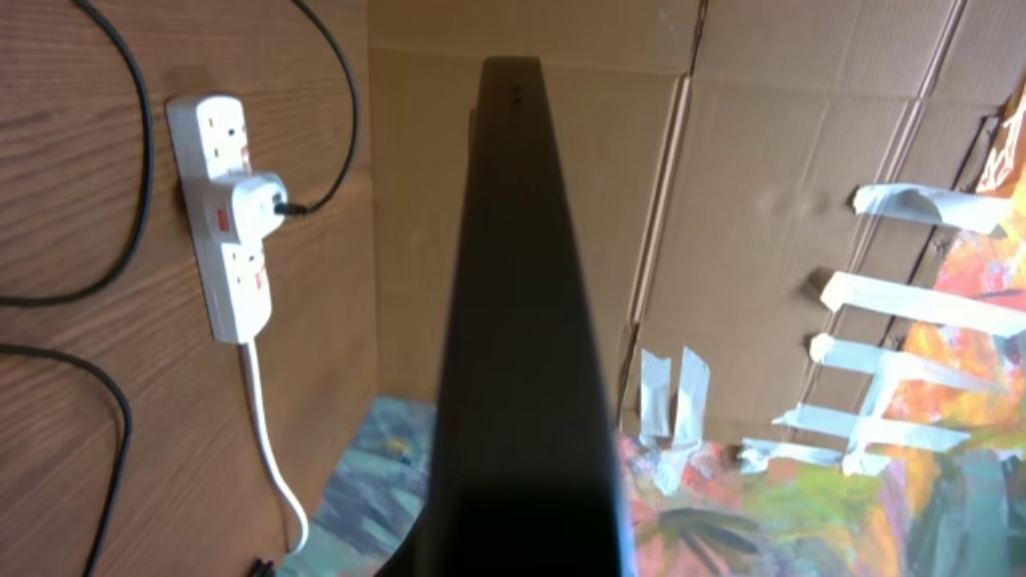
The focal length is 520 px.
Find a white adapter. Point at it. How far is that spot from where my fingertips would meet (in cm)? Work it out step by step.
Where the fingertips would meet: pixel (509, 474), depth ≈ 9.5 cm
White adapter: pixel (233, 194), depth ≈ 38.0 cm
Ahead = object depth − fingertip depth = 38.0 − 9.5 = 28.5 cm
Right of the fingertips ≈ -20.6 cm
Down from the fingertips ≈ -10.3 cm
Straight-line distance = √(ahead² + right² + down²) = √(28.5² + (-20.6)² + (-10.3)²) = 36.6 cm
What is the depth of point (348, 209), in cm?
72.6
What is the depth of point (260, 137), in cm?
49.1
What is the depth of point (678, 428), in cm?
94.5
